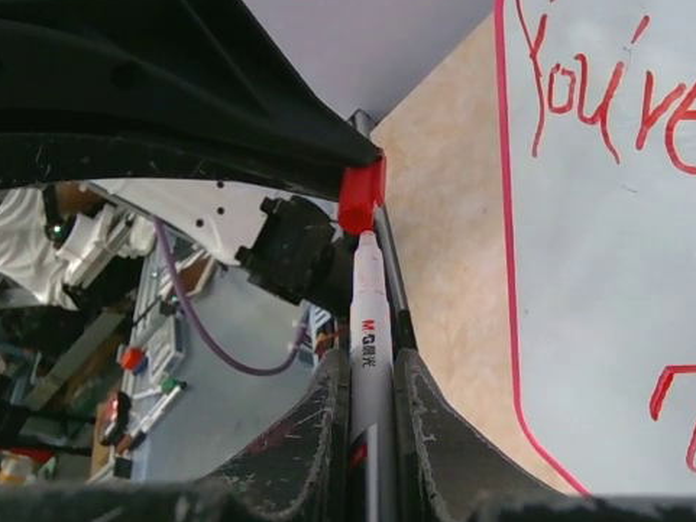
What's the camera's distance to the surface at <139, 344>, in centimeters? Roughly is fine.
About 105 cm.
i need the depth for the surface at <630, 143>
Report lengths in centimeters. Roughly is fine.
About 23 cm.
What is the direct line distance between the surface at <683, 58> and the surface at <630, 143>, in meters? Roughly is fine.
About 0.04 m.
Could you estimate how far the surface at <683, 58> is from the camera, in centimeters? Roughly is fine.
About 20 cm.
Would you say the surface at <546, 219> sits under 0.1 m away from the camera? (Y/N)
N.
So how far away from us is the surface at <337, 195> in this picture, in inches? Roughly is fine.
About 8 in.
